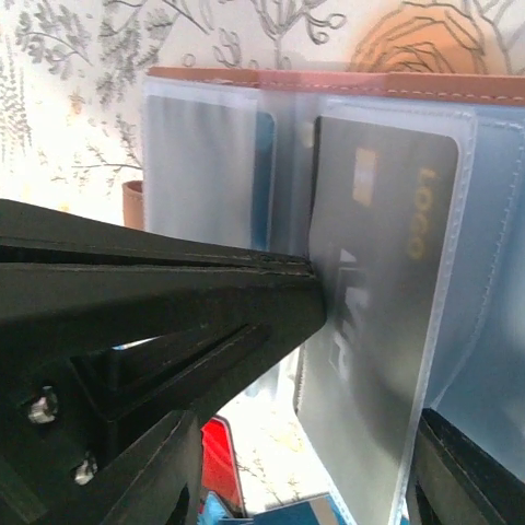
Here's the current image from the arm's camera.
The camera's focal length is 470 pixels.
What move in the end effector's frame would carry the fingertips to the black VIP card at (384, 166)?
You'd move 14 millimeters right, 50 millimeters up and 19 millimeters forward.
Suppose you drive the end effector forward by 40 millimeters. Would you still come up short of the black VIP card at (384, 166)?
No
